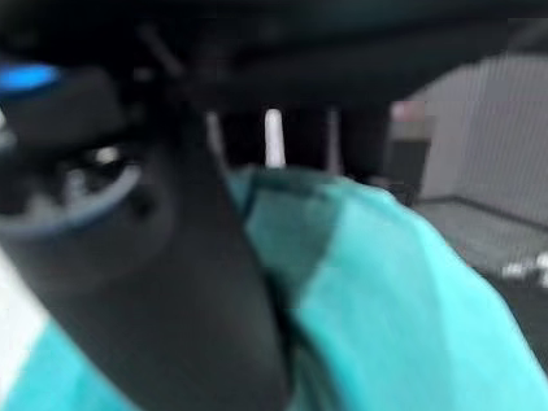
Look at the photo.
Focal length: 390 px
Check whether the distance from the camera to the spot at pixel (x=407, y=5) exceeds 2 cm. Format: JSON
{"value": true}
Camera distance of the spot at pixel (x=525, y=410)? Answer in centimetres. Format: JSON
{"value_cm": 9.5}
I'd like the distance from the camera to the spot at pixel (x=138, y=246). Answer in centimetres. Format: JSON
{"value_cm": 7.1}
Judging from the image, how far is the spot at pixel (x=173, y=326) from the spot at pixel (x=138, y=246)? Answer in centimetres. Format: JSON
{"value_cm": 2.0}
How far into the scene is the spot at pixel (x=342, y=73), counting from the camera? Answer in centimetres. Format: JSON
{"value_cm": 7.2}
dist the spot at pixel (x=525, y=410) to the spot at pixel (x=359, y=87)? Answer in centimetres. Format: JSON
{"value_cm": 8.7}
